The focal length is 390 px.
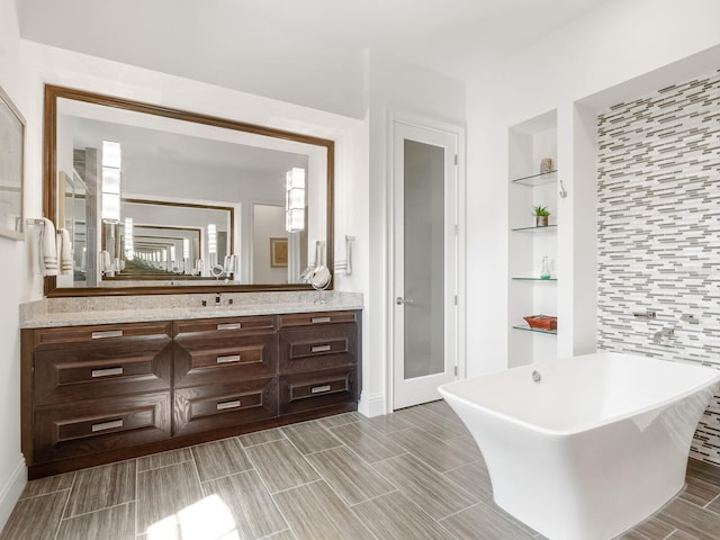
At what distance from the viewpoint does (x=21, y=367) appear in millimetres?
2131

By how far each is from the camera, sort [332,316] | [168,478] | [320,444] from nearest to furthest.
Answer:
[168,478] < [320,444] < [332,316]

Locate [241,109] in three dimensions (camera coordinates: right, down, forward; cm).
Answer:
(-91, -123, 302)

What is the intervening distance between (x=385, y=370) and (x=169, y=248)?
1.99 m

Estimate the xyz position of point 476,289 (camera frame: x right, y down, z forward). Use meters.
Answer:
(1.06, 0.18, 3.60)

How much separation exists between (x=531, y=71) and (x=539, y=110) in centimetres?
35

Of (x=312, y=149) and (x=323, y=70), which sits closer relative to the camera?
(x=323, y=70)

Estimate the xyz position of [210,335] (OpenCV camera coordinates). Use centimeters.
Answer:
(-101, 44, 266)

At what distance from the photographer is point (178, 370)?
255 cm

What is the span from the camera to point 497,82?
11.3 ft

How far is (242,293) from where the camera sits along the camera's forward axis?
3.29 meters

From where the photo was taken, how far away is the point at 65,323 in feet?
7.31

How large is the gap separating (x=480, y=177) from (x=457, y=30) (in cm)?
118

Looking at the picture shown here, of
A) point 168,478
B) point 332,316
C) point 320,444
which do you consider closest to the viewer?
point 168,478

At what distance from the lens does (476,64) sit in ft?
11.1

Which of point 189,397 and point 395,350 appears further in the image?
point 395,350

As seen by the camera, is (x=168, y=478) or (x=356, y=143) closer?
(x=168, y=478)

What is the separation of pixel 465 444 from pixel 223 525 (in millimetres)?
1582

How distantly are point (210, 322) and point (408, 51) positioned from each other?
2612 millimetres

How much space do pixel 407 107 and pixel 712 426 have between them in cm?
307

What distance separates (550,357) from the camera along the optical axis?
10.7 ft

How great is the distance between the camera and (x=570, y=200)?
9.32 feet

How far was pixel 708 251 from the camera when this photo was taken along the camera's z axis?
2.38 meters
